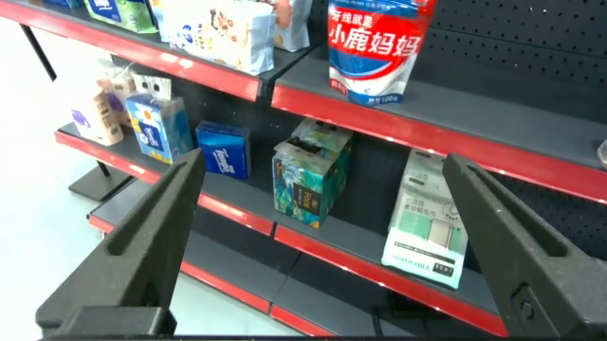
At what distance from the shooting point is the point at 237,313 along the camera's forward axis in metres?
1.057

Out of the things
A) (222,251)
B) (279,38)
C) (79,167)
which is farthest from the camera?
(79,167)

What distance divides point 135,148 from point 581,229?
4.058ft

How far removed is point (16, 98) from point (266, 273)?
1615mm

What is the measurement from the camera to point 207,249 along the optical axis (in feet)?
3.625

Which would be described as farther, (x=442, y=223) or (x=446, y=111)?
(x=442, y=223)

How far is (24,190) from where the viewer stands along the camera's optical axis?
4.373 ft

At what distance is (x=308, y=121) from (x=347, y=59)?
0.330m

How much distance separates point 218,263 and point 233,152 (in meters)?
0.447

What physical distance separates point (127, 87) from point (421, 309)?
114.2 centimetres

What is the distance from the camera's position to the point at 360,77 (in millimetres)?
479

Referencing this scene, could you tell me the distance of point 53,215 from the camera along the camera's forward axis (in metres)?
1.270

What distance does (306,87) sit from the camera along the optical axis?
0.528 m

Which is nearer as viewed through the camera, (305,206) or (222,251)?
(305,206)

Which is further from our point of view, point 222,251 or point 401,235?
point 222,251

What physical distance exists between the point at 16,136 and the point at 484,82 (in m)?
1.961

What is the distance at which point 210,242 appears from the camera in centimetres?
112.6

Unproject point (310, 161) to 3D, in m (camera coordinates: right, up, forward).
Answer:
(0.016, 0.029, 0.686)

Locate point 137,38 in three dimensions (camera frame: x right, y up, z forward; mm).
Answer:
(-331, 272, 618)

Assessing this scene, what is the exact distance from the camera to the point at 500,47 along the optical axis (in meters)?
0.625

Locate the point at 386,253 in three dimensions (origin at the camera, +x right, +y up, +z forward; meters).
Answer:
(0.190, -0.180, 0.715)

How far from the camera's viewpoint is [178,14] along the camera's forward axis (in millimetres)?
536

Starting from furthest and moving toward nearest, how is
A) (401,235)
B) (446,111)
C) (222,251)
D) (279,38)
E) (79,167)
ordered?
(79,167)
(222,251)
(401,235)
(279,38)
(446,111)
